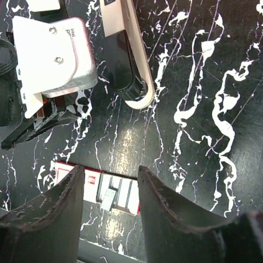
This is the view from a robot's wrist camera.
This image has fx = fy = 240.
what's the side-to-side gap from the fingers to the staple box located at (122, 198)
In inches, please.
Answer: right: 0.4 in
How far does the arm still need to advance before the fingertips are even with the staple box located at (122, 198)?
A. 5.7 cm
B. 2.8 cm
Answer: A.
